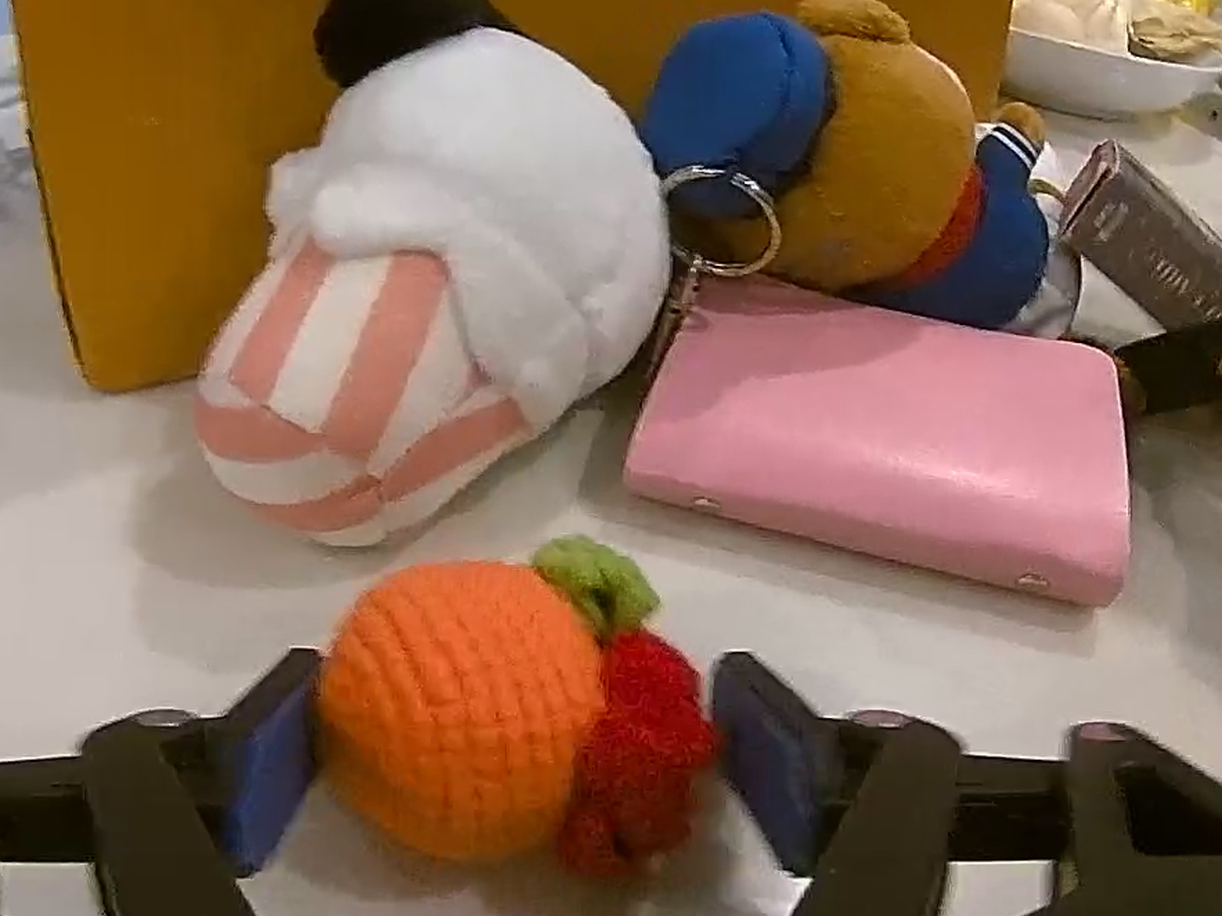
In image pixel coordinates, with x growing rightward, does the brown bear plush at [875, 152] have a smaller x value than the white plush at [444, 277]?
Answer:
no
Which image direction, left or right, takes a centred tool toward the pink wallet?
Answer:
right
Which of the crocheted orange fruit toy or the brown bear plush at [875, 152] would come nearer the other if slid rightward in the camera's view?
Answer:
the crocheted orange fruit toy
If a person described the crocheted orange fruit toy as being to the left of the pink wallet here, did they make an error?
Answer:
no
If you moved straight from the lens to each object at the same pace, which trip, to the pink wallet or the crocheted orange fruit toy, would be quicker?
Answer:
the crocheted orange fruit toy
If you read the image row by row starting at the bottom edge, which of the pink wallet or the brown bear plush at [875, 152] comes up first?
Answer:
the pink wallet
